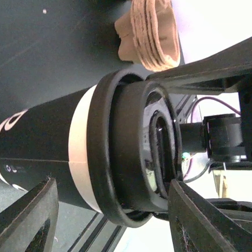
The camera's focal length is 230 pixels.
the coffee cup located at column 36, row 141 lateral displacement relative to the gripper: Left: 43 mm.
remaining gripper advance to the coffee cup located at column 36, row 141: 33 mm.
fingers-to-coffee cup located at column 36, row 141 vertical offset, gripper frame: Up: 4 mm.
